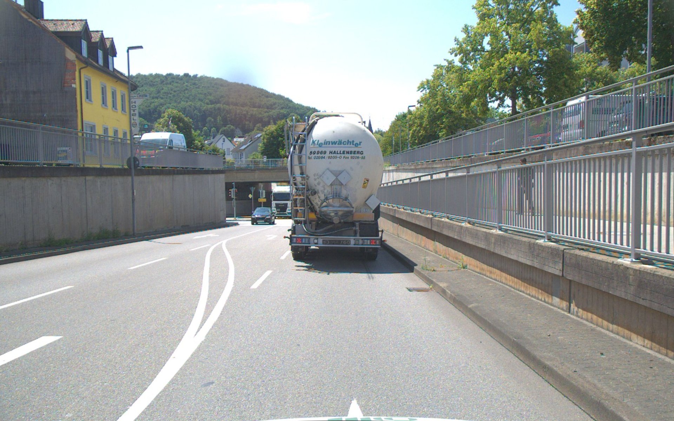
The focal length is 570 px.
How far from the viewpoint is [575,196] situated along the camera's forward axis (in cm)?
745

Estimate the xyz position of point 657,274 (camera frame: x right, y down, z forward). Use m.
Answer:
(2.93, 0.60, 5.27)

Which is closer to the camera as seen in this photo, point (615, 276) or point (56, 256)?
point (615, 276)

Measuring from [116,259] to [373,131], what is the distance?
815cm

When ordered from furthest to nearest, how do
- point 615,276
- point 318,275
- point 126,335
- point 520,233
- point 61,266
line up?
1. point 61,266
2. point 318,275
3. point 520,233
4. point 126,335
5. point 615,276

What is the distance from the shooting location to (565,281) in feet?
24.9

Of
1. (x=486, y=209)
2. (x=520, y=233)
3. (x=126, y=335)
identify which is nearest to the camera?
(x=126, y=335)

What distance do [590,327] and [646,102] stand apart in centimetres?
761

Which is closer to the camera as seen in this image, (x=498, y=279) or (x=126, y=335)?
(x=126, y=335)

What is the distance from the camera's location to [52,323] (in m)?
7.33

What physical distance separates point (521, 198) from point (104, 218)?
19.2 metres

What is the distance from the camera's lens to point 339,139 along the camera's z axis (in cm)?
1417

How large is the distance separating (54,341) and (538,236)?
7.05 metres

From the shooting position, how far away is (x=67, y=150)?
67.4 ft

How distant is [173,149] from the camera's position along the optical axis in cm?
3660

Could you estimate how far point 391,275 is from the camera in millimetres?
13029

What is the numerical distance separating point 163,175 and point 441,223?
20611 millimetres

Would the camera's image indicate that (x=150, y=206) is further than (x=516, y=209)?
Yes

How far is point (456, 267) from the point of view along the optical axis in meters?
12.9

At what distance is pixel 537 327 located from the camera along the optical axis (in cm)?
659

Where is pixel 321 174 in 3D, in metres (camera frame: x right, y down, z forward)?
(-0.53, -0.77, 14.09)

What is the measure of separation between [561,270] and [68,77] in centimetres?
3967

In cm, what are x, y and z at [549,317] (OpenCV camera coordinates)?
(257, 131, 706)
